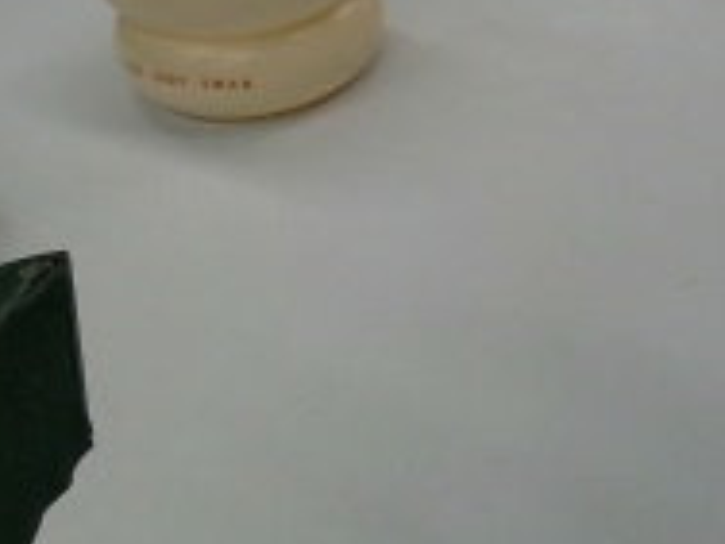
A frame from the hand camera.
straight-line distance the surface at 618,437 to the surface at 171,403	10.8 cm
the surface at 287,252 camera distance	24.8 cm
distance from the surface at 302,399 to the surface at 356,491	3.0 cm
